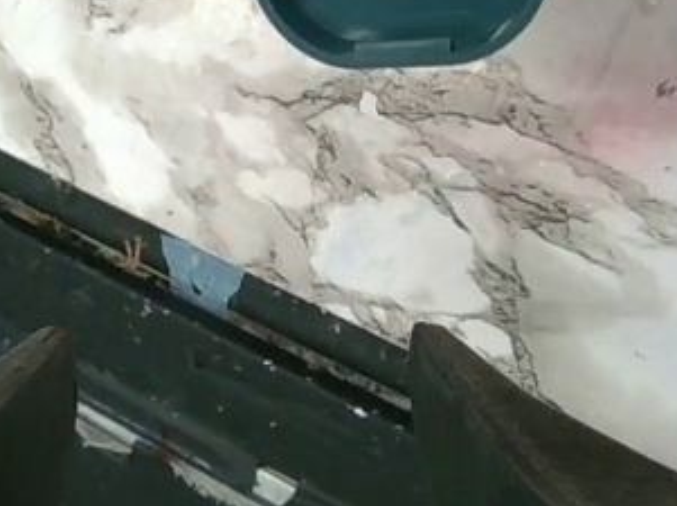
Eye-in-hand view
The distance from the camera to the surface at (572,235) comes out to 254 millimeters.
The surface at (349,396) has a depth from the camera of 311 millimeters.
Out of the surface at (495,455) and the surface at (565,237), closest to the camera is the surface at (495,455).
